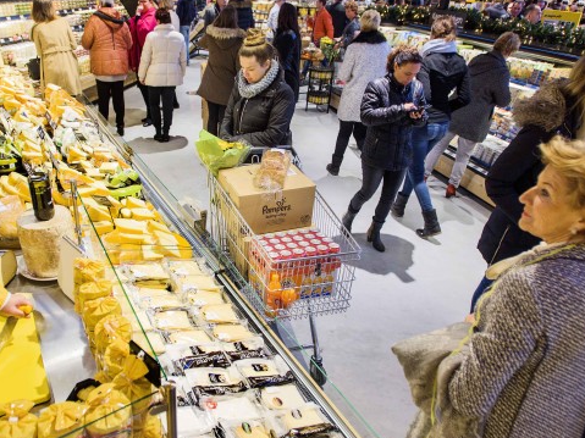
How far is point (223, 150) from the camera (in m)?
2.613
